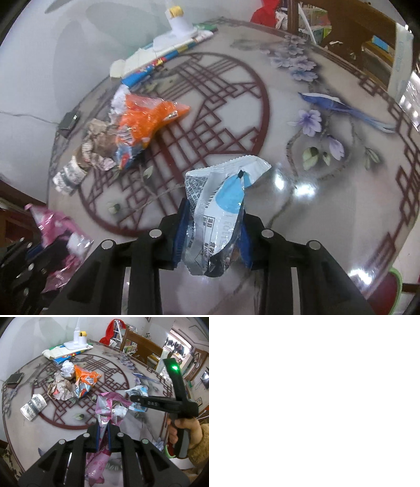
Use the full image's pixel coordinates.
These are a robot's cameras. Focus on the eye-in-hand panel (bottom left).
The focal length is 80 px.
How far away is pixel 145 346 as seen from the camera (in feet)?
1.514

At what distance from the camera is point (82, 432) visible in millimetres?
196

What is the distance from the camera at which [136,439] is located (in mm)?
207

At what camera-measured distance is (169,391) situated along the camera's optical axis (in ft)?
1.274

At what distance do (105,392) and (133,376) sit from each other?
196 millimetres

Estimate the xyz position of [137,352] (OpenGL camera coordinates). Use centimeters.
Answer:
(27.1, 38.5, -53.6)

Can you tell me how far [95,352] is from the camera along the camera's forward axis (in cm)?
45.9

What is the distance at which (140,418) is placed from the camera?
251mm

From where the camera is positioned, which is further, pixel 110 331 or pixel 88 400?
pixel 110 331

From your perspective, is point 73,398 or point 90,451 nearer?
point 90,451

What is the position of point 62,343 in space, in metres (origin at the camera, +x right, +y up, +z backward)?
(-0.357, 0.474, -0.489)

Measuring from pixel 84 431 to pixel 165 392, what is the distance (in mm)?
468

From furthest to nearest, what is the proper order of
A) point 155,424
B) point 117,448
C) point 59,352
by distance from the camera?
point 59,352, point 155,424, point 117,448

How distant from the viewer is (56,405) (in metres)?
0.224

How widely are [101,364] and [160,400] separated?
343 millimetres

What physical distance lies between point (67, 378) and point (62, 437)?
0.631 feet

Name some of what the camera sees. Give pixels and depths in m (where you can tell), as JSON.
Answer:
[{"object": "crumpled paper", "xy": [58, 390], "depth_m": 0.198}, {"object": "paper cup", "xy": [33, 407]}, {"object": "table", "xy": [32, 442]}, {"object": "white paper ball", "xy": [67, 367], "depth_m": 0.261}, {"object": "orange wrapper", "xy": [86, 375], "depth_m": 0.241}, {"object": "phone", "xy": [14, 378]}]

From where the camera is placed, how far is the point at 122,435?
78 mm
